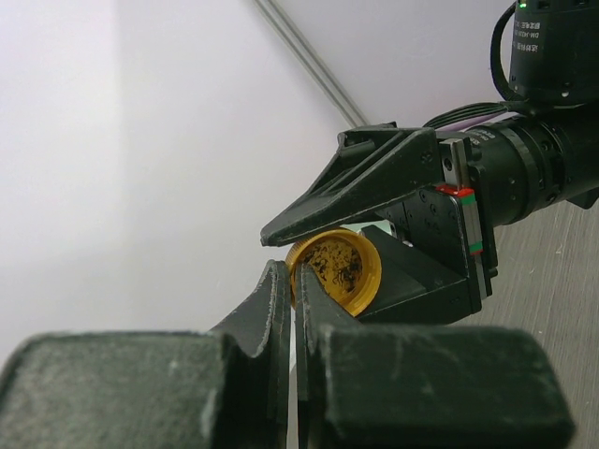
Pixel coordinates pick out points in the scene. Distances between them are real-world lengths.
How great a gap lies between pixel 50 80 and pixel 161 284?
36.7 cm

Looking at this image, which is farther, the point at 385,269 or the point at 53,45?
the point at 53,45

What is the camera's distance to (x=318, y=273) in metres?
0.16

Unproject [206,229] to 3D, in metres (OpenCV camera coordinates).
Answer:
(-0.176, 0.006, 0.687)

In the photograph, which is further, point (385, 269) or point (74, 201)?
point (74, 201)

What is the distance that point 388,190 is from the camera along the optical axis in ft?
0.49

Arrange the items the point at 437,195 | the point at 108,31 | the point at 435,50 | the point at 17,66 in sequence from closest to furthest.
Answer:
the point at 437,195, the point at 17,66, the point at 108,31, the point at 435,50

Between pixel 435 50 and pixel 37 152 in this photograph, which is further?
pixel 435 50

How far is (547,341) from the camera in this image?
1.426 ft

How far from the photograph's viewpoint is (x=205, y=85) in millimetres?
708

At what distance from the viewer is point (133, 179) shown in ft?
2.05

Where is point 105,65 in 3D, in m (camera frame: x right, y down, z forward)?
(-0.329, -0.271, 0.613)

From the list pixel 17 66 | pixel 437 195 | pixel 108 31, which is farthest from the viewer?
pixel 108 31

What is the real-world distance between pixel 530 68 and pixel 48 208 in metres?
0.62

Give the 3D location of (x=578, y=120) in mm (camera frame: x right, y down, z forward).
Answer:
(146, -56, 190)

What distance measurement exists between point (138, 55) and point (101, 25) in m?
0.07

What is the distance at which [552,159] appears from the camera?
18.7 cm

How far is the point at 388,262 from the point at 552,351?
1.204 feet

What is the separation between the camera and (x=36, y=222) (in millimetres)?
544

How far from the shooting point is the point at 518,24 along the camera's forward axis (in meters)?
0.18

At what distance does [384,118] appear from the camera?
87.2 cm

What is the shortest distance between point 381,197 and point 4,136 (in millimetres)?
613

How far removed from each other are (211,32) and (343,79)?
0.31 metres
